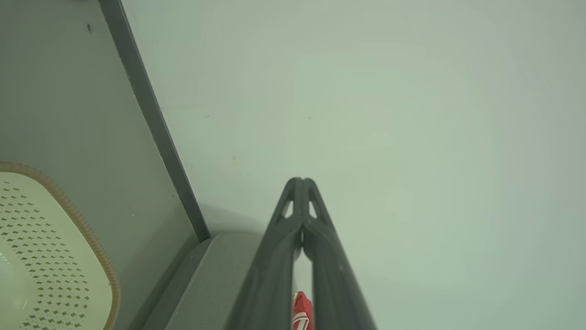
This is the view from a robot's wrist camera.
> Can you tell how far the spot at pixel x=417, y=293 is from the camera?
around 858 mm
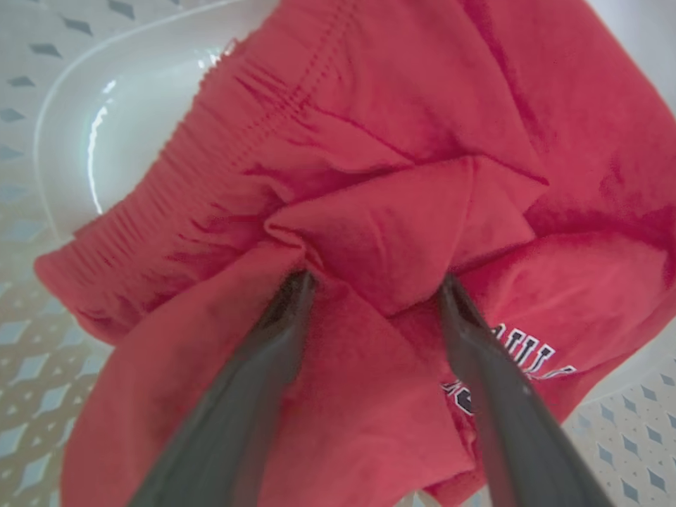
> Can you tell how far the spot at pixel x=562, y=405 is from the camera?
around 124 mm
